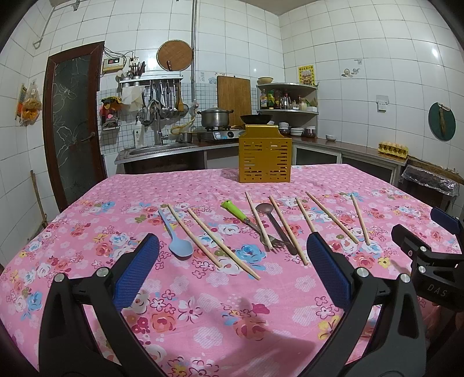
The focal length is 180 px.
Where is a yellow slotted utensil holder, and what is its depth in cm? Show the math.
Location: (264, 158)
Edges: (238, 153), (291, 153)
Span in pixels = 291 − 238 = 53 px
True span ≈ 15.3 cm
Depth = focal length × true span / span in pixels = 180 × 15.3 / 53 = 52.0 cm
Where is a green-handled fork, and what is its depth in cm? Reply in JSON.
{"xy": [246, 222], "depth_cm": 30.9}
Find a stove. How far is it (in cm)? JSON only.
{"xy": [223, 136], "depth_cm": 132.9}
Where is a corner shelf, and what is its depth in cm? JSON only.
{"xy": [287, 100], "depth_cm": 180.9}
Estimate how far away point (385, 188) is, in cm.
42.7
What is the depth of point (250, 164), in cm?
50.1
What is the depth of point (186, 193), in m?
0.442
